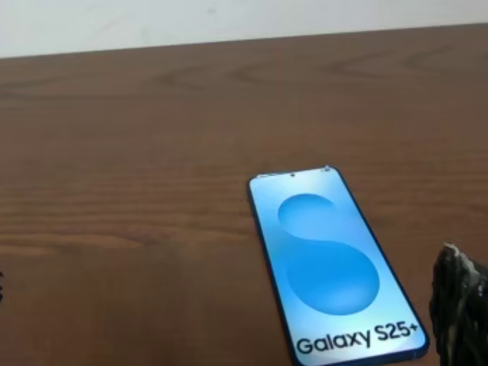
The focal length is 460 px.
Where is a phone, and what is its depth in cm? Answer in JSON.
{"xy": [353, 328], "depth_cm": 25.4}
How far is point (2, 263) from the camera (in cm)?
31.7
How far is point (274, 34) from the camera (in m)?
0.623
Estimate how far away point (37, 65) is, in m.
0.591
